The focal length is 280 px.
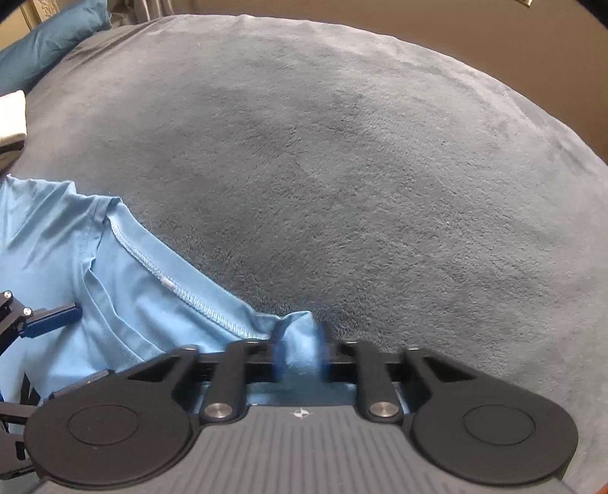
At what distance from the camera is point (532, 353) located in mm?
150

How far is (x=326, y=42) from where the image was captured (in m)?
0.30

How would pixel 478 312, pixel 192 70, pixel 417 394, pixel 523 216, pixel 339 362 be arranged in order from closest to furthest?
pixel 417 394 < pixel 339 362 < pixel 478 312 < pixel 523 216 < pixel 192 70

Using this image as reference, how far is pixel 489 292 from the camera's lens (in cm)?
16.9

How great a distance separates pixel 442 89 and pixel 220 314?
1.084 feet

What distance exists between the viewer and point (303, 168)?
209mm

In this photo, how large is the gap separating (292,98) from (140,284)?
21.1 centimetres

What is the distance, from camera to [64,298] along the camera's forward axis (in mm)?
164

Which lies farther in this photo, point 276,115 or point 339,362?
point 276,115

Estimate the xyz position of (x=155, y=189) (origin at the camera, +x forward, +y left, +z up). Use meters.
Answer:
(0.205, 0.117, 0.057)

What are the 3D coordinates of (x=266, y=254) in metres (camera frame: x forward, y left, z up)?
(0.182, 0.022, 0.004)

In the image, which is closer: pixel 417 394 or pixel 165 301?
pixel 417 394

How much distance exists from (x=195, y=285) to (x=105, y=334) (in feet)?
0.25

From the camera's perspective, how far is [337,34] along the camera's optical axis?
0.31 metres

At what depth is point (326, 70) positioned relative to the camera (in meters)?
0.27

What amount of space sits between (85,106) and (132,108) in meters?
0.12

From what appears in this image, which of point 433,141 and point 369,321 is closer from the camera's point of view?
point 369,321

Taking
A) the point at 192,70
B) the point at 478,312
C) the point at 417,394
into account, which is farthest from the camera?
the point at 192,70

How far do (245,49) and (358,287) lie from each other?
0.33 meters

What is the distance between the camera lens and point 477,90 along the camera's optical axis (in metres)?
0.27

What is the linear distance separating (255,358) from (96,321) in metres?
0.14

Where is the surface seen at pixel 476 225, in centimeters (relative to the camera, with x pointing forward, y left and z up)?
(19.0, -13.5, 2.7)

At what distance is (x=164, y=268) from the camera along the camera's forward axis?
0.18 meters
